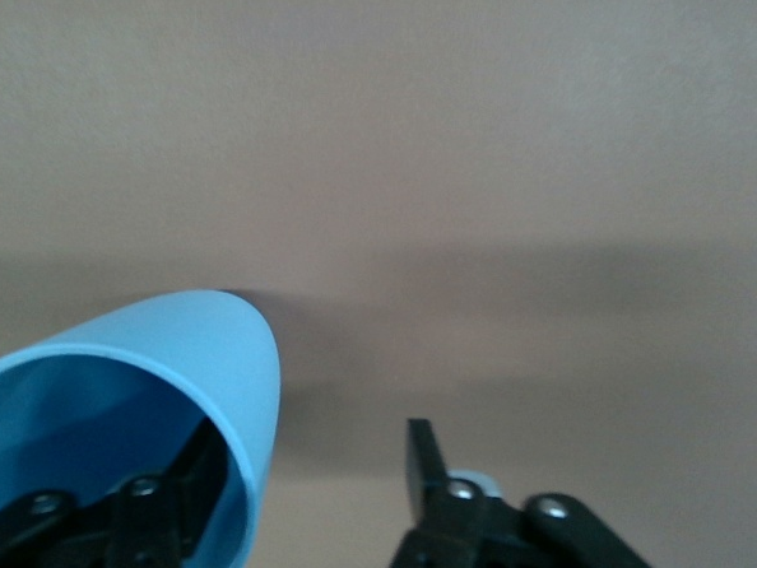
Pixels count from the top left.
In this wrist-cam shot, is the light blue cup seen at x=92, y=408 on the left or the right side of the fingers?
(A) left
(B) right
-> (A)
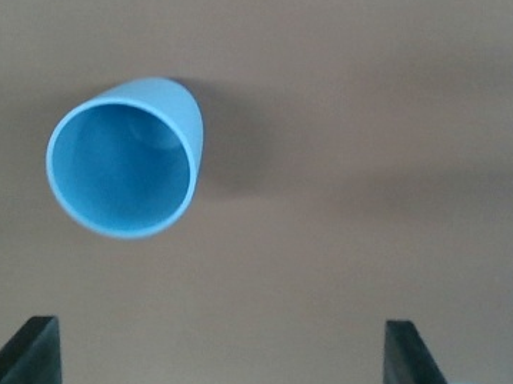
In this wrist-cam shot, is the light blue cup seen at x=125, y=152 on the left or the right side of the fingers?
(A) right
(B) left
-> (B)
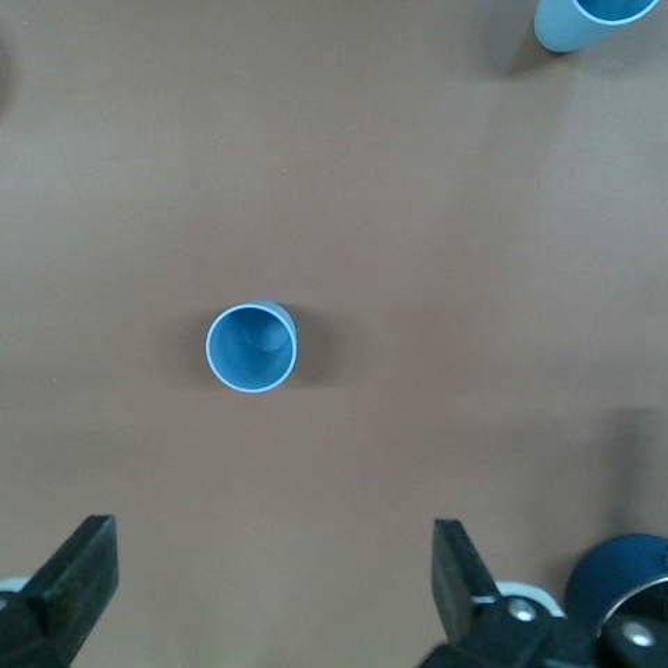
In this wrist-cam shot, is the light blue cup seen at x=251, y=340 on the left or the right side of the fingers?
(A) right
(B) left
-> (B)
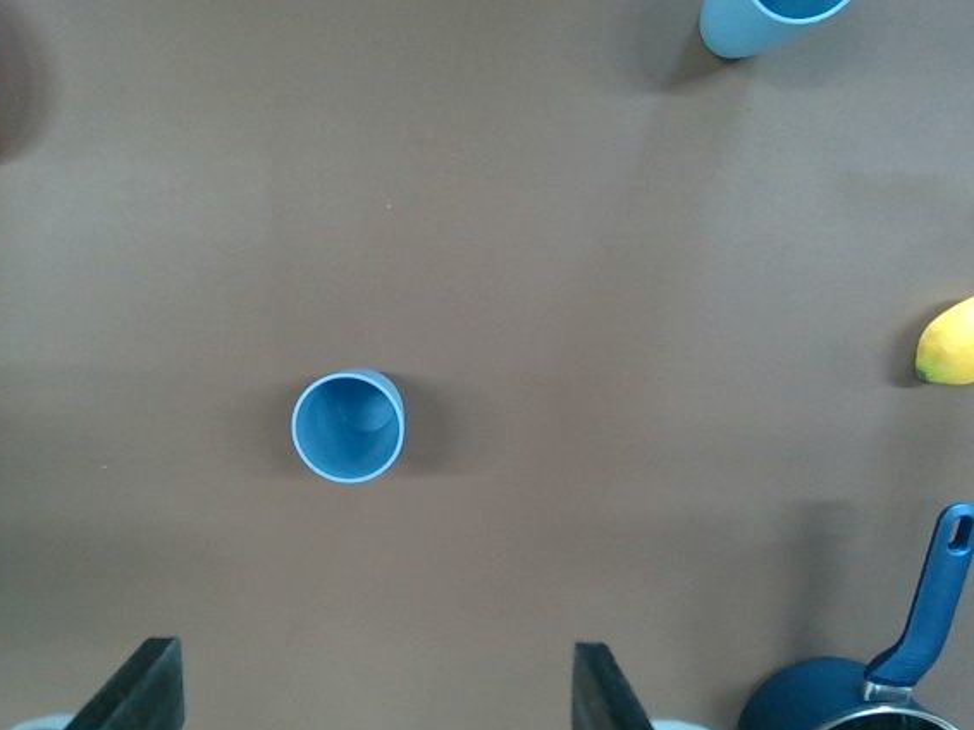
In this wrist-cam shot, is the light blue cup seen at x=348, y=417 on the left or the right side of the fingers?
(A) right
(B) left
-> (B)
